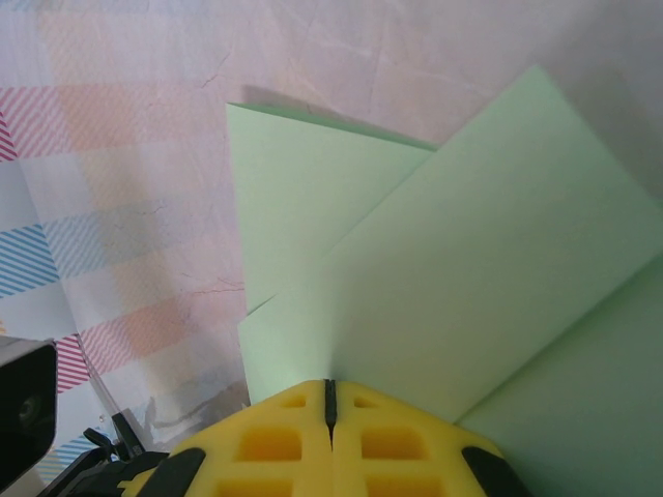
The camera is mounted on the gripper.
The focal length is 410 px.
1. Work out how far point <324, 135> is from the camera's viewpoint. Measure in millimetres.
about 73 millimetres
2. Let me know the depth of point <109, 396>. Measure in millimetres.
about 483 millimetres
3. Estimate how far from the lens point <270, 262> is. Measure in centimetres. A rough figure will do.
about 10 centimetres
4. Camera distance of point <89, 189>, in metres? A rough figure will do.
about 0.24 metres
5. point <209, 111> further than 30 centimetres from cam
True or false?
false
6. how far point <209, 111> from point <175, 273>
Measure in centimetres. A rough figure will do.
about 8 centimetres
